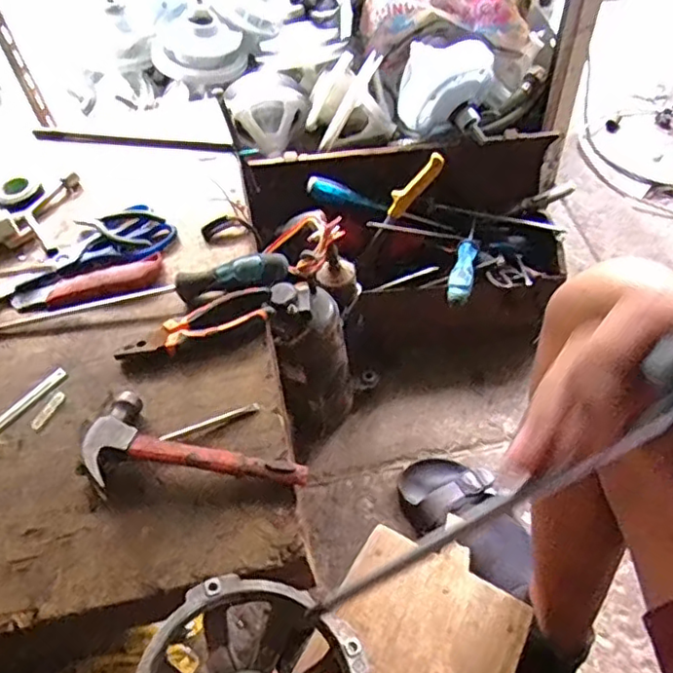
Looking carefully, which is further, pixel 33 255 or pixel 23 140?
pixel 23 140

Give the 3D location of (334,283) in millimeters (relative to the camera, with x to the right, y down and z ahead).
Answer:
(-2, -68, 804)

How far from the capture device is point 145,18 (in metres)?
0.98

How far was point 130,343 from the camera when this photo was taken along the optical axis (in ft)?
2.00

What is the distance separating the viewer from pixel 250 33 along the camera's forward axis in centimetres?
96.8

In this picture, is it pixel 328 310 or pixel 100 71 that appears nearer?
pixel 328 310

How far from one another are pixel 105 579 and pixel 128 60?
84.5 cm

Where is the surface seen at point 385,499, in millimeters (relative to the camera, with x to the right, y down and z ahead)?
(65, 218, 836)

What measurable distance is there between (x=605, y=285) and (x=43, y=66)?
3.148ft

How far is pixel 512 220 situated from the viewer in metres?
0.93

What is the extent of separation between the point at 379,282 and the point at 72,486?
1.853ft

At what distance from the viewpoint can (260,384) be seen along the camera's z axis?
573 mm

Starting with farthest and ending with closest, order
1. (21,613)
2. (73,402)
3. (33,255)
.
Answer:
(33,255) > (73,402) > (21,613)

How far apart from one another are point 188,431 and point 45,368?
0.556 feet

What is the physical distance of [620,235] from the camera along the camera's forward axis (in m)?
1.11

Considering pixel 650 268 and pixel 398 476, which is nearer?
pixel 650 268

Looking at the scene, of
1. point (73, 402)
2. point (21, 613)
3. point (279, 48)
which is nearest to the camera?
point (21, 613)

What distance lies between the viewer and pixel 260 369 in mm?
581

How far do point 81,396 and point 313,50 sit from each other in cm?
64.2

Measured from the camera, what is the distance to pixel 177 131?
88.6cm

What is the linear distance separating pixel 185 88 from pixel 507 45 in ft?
1.56

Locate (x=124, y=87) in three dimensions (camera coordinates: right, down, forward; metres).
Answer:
(-0.332, -0.390, 0.978)

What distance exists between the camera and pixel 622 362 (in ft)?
0.55
